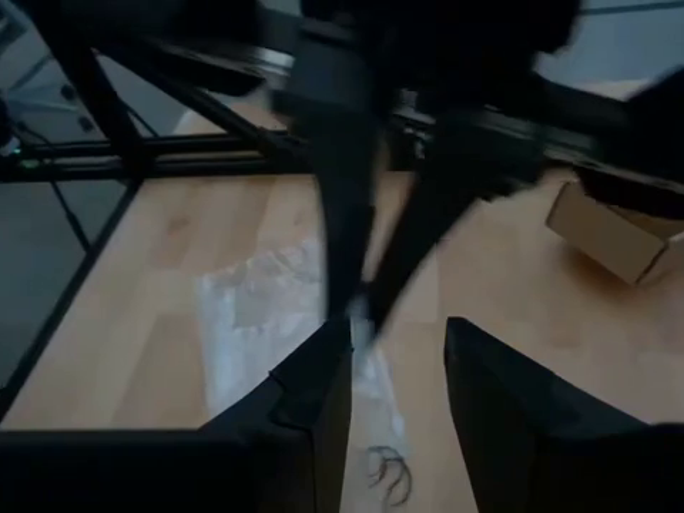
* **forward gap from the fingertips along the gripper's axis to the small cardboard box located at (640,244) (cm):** 28
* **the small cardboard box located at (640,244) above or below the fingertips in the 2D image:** above
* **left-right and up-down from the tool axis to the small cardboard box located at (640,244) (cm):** right 24, down 7
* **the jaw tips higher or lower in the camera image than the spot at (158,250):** lower
